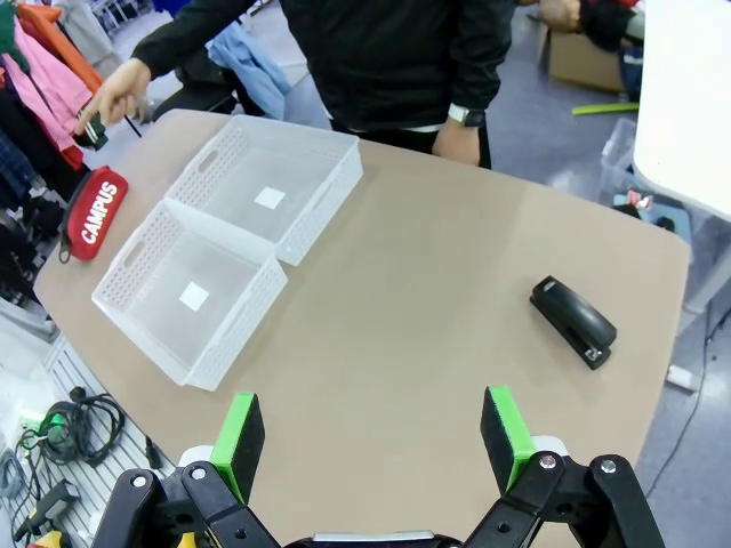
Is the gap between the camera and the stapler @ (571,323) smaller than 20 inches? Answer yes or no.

yes

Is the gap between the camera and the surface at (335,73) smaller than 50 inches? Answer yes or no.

yes

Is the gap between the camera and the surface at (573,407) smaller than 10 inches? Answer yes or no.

no

